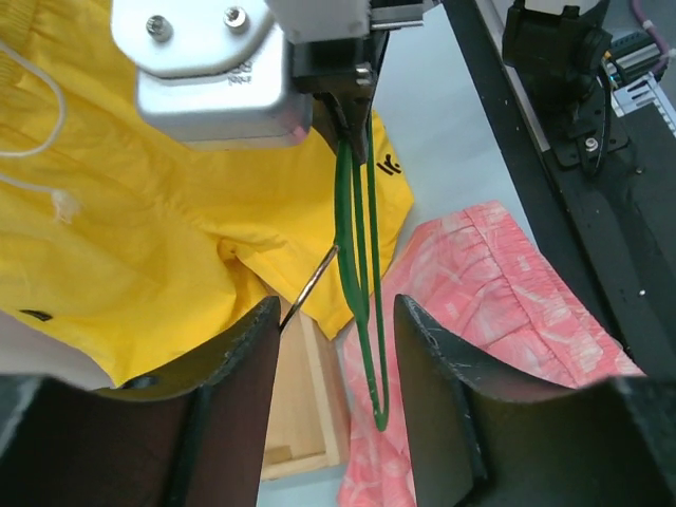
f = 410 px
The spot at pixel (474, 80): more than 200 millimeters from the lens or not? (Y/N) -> Y
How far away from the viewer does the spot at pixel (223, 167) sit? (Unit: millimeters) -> 447 millimeters
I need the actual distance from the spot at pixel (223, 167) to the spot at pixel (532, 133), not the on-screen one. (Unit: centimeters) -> 36.8 centimeters
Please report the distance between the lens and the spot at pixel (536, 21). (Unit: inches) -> 14.7 inches
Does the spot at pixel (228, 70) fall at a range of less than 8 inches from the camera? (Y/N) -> Y
